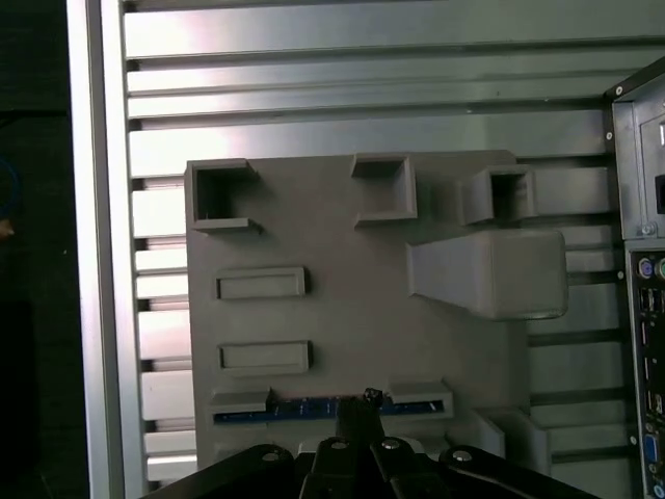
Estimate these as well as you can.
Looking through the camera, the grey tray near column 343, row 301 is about 26.5cm away.
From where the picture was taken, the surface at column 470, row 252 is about 13.6cm away.
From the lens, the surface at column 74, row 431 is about 107.5cm away.
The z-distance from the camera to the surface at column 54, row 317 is 108.4cm.
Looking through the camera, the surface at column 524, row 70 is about 27.7cm away.
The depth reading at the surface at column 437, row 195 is 26.7cm.
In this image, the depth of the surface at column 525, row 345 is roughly 26.9cm.
